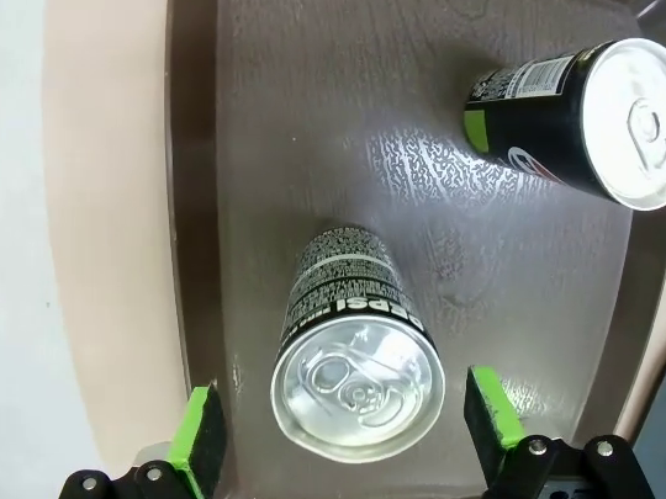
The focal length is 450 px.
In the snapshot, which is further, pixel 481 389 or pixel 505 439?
pixel 481 389

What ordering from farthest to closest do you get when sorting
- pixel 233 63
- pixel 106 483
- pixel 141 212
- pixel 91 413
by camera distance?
pixel 91 413 → pixel 141 212 → pixel 233 63 → pixel 106 483

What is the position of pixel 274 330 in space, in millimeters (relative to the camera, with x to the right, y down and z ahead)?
(-33, 47, 252)

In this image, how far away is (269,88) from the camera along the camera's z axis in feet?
0.695

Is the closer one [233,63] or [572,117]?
[572,117]

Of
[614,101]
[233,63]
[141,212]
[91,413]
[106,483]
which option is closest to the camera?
[106,483]

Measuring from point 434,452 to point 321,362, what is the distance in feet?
0.673

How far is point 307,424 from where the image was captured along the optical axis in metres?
0.131

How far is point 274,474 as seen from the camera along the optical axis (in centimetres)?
28.6

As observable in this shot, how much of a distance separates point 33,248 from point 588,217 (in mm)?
339

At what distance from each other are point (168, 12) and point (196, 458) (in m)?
0.186

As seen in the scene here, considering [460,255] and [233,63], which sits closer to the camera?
[233,63]

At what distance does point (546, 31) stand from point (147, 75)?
0.215 metres

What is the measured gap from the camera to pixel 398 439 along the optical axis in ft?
0.437

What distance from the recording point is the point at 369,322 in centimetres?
12.2

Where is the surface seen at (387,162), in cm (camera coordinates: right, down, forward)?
(2.8, -4.5, 22.4)

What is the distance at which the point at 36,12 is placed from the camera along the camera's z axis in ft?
0.631

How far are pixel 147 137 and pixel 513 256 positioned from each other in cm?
21.2

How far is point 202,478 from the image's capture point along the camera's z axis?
9.5 cm

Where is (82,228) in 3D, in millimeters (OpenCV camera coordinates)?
(-146, -12, 232)

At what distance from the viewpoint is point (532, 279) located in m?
0.246

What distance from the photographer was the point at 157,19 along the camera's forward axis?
199 millimetres

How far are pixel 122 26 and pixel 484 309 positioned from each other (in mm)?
258
